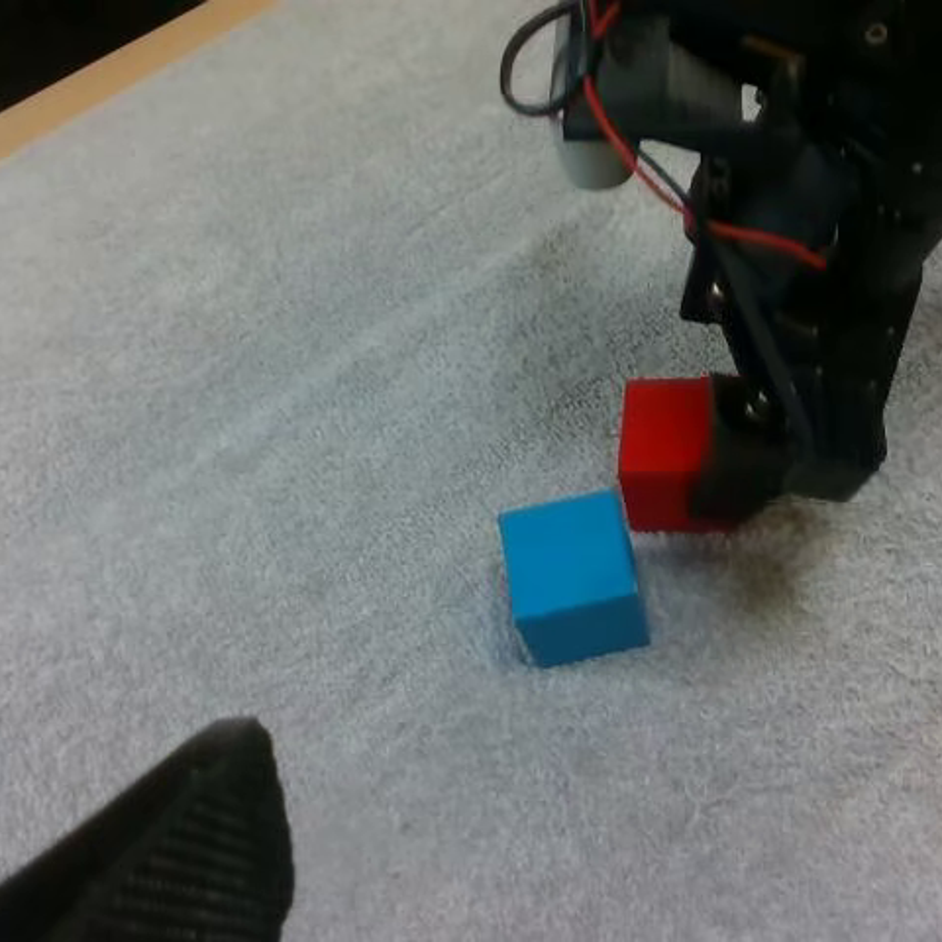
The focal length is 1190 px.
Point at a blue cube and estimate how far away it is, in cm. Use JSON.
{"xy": [572, 577], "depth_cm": 36.0}
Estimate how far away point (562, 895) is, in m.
0.350
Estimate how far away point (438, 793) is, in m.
0.372
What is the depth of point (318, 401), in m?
0.467
